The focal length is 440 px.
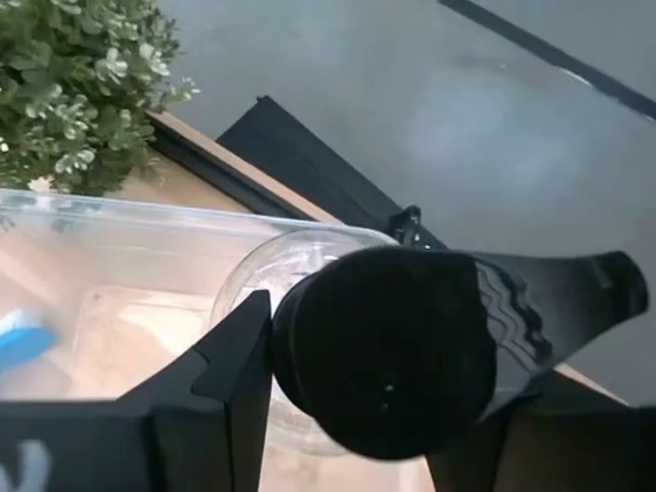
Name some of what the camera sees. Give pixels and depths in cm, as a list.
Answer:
- held bottle (401, 347): 6.3 cm

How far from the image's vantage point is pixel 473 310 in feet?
0.212

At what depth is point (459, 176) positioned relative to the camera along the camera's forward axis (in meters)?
1.444

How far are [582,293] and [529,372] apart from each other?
0.060 ft

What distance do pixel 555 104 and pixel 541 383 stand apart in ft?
5.769

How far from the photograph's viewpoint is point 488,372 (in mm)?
63

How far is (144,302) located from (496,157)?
53.82 inches

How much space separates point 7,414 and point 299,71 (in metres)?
1.542

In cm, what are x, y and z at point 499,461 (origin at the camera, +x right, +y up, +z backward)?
(2.3, -2.9, -6.3)

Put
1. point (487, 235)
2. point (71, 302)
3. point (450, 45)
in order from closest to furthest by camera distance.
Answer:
1. point (71, 302)
2. point (487, 235)
3. point (450, 45)

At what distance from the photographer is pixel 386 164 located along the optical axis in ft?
4.635

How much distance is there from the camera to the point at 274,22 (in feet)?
4.887

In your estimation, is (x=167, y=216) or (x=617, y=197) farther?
(x=617, y=197)

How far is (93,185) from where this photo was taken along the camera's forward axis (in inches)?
10.04

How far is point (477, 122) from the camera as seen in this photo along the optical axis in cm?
150.7

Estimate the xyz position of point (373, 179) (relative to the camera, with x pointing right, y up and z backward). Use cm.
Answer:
(13.8, 20.6, -139.3)

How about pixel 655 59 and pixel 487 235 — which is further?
pixel 655 59

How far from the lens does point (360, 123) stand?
1.438 meters
